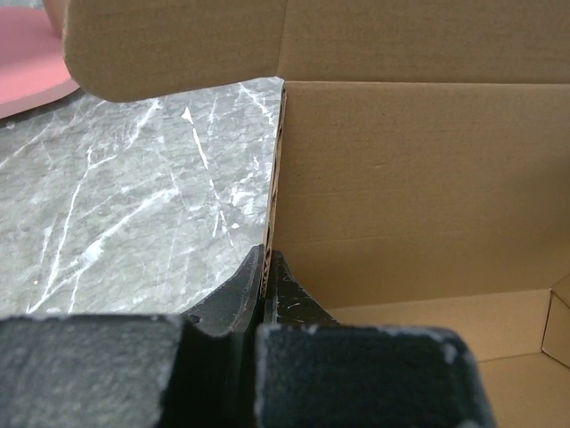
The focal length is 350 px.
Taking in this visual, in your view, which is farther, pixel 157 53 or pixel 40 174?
pixel 40 174

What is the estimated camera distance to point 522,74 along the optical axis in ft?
0.398

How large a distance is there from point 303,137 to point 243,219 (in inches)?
8.45

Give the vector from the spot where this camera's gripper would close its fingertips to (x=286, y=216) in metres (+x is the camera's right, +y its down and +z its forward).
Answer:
(0.007, -0.018, 0.010)

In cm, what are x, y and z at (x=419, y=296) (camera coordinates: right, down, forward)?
(10.4, 6.1, 26.5)

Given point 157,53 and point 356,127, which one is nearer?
point 157,53

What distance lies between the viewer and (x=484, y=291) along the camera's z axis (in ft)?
0.914

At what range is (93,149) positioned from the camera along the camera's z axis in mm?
353

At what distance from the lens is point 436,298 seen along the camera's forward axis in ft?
0.899

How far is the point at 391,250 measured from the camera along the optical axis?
0.201m

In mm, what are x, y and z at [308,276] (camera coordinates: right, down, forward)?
(15, 36, 210)

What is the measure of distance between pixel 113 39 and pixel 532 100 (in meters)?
0.144

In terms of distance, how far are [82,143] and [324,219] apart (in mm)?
304

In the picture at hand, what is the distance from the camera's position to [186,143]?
1.238 feet

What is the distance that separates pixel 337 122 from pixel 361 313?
6.99 inches

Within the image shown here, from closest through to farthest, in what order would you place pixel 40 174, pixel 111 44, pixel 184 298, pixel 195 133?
pixel 111 44, pixel 184 298, pixel 40 174, pixel 195 133

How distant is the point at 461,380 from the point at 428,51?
0.105m

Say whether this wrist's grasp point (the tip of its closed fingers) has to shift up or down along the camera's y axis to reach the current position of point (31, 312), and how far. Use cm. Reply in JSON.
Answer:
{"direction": "down", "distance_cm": 5.4}

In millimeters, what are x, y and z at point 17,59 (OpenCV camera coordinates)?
(-287, -169, 371)

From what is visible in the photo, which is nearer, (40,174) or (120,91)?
(120,91)

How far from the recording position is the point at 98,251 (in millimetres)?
291

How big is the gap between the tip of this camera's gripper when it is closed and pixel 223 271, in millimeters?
159

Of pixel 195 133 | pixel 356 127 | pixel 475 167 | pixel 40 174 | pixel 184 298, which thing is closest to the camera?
pixel 356 127

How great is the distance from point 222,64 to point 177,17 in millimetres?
17

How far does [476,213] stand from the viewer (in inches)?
7.31

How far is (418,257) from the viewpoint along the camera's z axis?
213 mm

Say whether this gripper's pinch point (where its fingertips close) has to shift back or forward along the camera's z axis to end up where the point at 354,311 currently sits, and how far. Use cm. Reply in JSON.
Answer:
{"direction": "forward", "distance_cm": 10.9}
